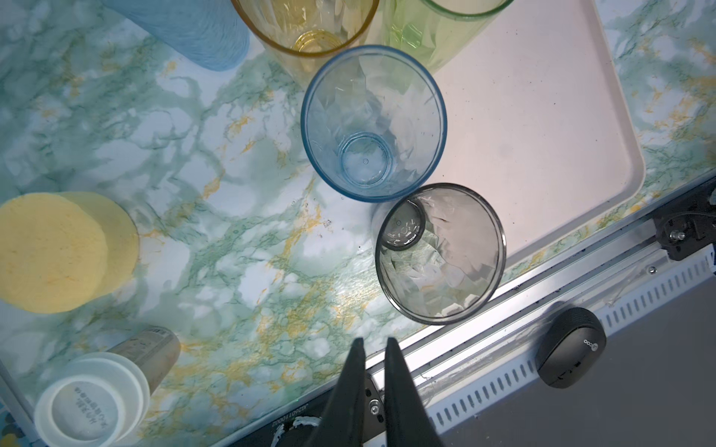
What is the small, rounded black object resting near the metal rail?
It looks like a black computer mouse.
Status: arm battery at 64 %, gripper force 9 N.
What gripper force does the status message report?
The reported gripper force is 9 N.
depth of the white-lidded container near (90,402)
Use centimetres.
about 19.9 centimetres
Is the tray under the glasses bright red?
No, it's a pale off-white.
What is the distance between the camera and the spot at (219,233) in centimetres?
about 27.1 centimetres
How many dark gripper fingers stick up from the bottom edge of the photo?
Two fingers.
Now find how far the white-lidded container near (90,402) is from the spot at (92,139). Use centimetres.
about 22.2 centimetres
